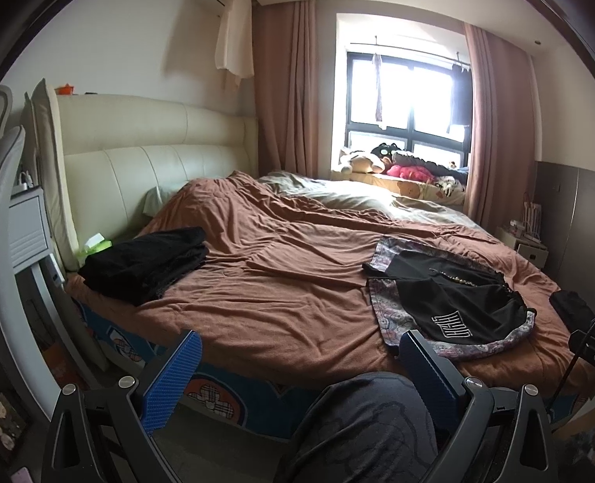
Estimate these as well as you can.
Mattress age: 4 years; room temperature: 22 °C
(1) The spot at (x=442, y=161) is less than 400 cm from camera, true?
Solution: Yes
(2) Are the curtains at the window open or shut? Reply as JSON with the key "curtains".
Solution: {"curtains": "open"}
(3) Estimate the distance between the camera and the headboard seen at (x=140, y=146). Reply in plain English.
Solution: I'd estimate 85 cm.
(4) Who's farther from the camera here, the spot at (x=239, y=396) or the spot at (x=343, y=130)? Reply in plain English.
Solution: It would be the spot at (x=343, y=130).
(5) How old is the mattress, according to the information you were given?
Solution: The mattress is 4 years old.
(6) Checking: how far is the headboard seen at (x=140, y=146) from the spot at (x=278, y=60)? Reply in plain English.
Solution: About 142 cm.
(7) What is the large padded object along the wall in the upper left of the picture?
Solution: The bed's headboard
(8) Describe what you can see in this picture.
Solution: A bedroom with a large bed covered in a reddish-brown sheet, dark clothes lying on it, a bright window with pinkish curtains behind, and two gripper jaws and someone's leg in the foreground.
